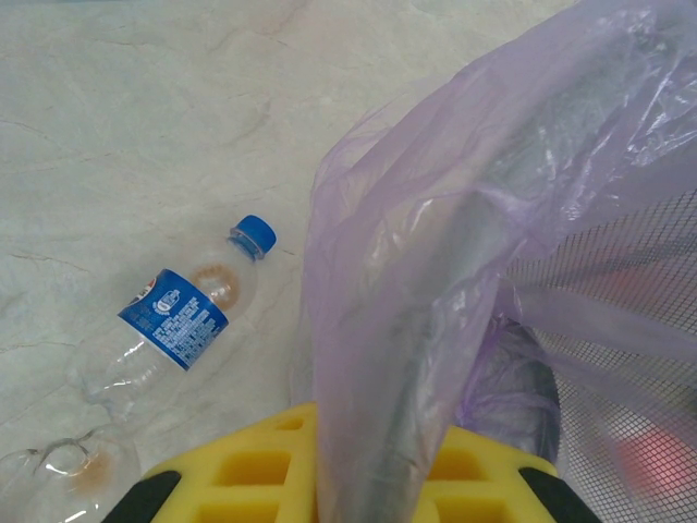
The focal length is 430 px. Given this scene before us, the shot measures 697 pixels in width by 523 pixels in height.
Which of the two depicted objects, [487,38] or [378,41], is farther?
[487,38]

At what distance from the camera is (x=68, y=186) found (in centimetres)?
31.5

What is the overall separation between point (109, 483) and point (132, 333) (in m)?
0.096

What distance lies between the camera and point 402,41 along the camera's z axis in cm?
43.7

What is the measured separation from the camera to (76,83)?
337 mm

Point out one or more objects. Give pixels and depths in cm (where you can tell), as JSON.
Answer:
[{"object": "lavender bag", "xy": [415, 251]}, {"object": "blue-capped bottle", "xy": [184, 328], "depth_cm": 26.1}]

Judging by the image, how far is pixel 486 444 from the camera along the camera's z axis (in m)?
0.069

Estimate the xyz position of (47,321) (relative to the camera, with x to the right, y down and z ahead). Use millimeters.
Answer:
(-202, 40, 290)

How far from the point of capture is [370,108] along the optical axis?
406 mm

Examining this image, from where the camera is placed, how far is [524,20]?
0.496m

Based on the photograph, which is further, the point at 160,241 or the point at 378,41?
the point at 378,41

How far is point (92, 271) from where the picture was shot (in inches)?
12.00

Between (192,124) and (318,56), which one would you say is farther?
(318,56)

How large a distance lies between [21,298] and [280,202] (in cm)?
19.6

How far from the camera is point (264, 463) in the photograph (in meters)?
0.070

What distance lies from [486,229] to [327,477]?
4.3 centimetres

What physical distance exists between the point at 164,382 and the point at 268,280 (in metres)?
0.104

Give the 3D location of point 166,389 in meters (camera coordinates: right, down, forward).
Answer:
(-0.124, 0.089, 0.298)
